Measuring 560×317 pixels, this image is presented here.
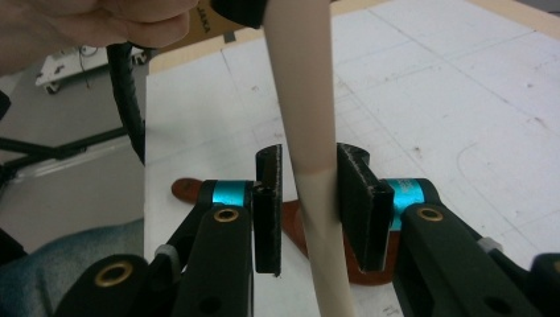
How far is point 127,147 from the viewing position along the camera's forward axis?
1349 millimetres

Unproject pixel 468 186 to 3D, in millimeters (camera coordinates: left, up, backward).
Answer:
(-154, -24, -234)

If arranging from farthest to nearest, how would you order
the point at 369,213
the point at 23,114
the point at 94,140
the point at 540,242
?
the point at 23,114
the point at 94,140
the point at 540,242
the point at 369,213

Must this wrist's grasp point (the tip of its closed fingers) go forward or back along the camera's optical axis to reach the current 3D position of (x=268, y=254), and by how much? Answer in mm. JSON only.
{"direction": "back", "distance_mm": 34}

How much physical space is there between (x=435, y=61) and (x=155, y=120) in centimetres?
35.7

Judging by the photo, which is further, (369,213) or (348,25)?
(348,25)

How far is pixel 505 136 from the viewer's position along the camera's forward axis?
26.2cm

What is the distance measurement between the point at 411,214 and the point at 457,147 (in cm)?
23.9

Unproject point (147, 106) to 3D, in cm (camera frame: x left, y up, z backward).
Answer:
(18.0, 7.0, -38.6)

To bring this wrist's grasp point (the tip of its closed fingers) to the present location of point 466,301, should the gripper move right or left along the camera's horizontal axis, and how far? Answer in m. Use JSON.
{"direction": "right", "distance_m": 0.020}

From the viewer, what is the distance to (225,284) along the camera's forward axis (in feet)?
0.152

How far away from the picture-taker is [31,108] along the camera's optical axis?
5.746 feet

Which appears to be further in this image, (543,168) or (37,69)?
(37,69)

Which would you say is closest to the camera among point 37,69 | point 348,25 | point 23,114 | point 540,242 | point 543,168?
point 540,242

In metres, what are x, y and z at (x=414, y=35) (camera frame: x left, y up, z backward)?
(-0.189, 0.174, -0.403)

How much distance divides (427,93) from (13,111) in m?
2.326

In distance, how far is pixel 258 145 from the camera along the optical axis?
302 mm

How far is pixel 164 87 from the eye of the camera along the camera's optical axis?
1.347 ft

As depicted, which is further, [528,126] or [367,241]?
[528,126]

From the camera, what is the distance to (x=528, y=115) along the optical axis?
0.900ft

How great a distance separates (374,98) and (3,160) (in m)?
1.820

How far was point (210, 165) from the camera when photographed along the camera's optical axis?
29.5 centimetres

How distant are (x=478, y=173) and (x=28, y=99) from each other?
2.428 m

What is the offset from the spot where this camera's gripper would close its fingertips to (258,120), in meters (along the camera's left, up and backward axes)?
(0.034, 0.049, -0.218)

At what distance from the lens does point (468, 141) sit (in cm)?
26.4

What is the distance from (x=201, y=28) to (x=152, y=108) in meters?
1.563

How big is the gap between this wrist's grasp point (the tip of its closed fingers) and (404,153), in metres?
0.188
